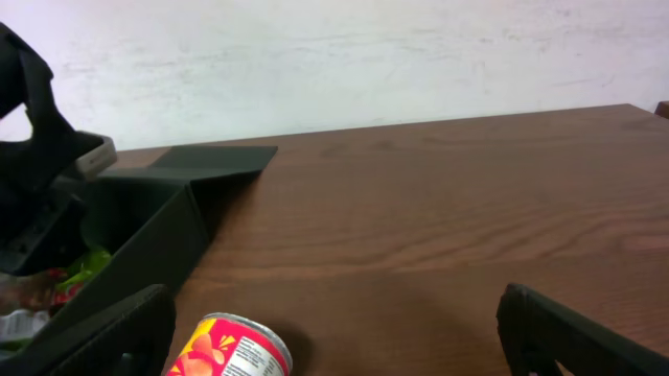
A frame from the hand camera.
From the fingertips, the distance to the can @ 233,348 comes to 123 millimeters.
